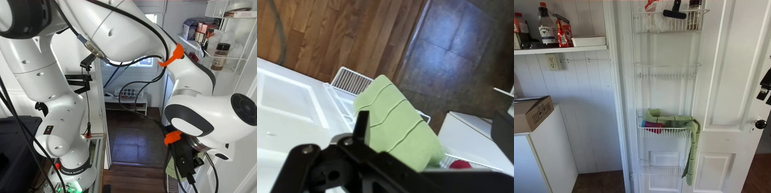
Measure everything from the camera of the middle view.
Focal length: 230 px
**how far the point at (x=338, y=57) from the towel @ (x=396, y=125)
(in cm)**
70.3 cm

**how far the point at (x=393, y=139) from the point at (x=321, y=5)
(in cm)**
75.9 cm

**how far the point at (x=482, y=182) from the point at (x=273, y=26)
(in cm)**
105.0 cm

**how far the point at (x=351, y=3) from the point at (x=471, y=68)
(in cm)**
94.2 cm

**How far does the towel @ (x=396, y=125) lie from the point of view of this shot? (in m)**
Estimated at 0.519 m.

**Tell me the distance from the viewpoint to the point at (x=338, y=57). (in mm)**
The point at (x=338, y=57) sits about 1121 mm away.

